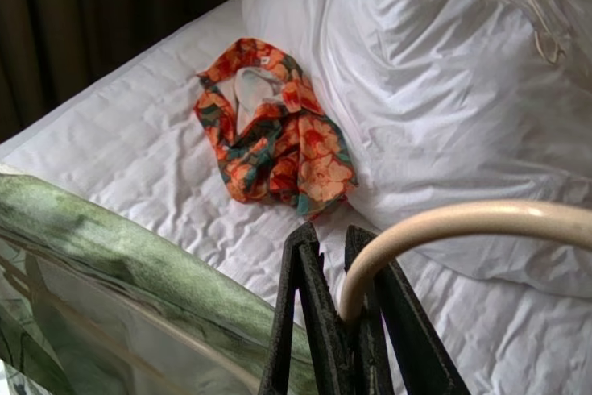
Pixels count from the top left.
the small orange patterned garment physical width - 22 centimeters
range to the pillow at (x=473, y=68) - 85 centimeters
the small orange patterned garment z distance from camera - 94 centimeters
